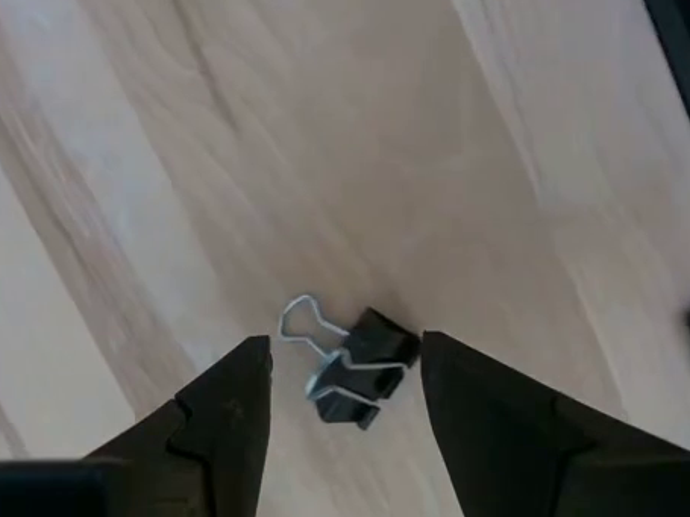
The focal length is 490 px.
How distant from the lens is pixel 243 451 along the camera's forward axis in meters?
0.074

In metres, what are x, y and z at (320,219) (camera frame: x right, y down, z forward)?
(-0.007, -0.011, 0.142)

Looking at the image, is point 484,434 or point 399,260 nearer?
point 484,434

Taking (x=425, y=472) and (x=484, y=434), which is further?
(x=425, y=472)

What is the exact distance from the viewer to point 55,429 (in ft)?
0.502

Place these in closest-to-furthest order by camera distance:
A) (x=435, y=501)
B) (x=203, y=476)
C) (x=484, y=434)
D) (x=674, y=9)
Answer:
(x=203, y=476) < (x=484, y=434) < (x=674, y=9) < (x=435, y=501)

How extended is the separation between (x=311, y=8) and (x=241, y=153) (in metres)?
0.044

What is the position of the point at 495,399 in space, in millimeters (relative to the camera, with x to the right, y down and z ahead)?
(22, 21, 76)

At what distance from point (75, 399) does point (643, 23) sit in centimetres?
19.7

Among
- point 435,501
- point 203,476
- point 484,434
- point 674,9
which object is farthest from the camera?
point 435,501

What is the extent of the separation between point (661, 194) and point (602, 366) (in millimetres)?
50

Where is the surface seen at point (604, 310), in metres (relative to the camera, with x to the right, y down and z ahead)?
(0.073, 0.015, 0.145)

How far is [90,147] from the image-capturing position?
0.140 metres

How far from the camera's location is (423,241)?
0.469ft

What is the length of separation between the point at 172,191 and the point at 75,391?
0.074 m

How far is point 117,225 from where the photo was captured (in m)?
0.143

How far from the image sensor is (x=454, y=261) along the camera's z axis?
144 millimetres

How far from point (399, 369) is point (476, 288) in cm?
3.2

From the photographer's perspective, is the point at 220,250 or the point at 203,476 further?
the point at 220,250

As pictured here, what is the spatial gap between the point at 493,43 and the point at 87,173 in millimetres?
122

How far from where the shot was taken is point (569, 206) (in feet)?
0.463

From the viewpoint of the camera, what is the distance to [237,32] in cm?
13.5

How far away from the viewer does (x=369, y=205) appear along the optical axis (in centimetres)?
14.2
